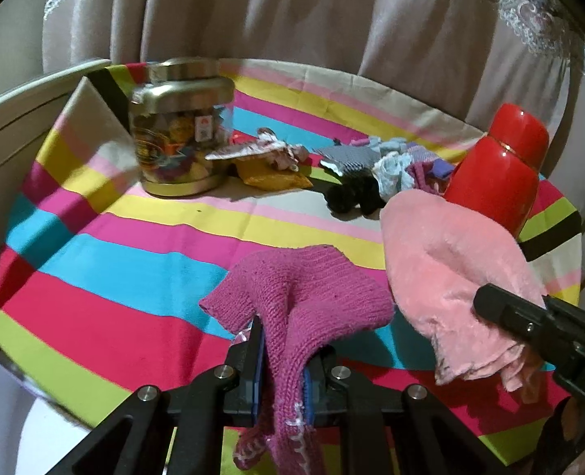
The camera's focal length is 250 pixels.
spatial distance the spot at [323, 374] to the spot at [203, 53] (inches): 25.0
closest to lens, the spot at [354, 359] or the spot at [151, 120]: spot at [354, 359]
point-to-point distance the spot at [151, 120]–the spot at [409, 298] (inches): 11.5
the spot at [409, 298] depth (inches): 5.2
more distant of the spot at [364, 187] / the spot at [458, 311]: spot at [364, 187]
the spot at [203, 53] camera range (inches): 17.4
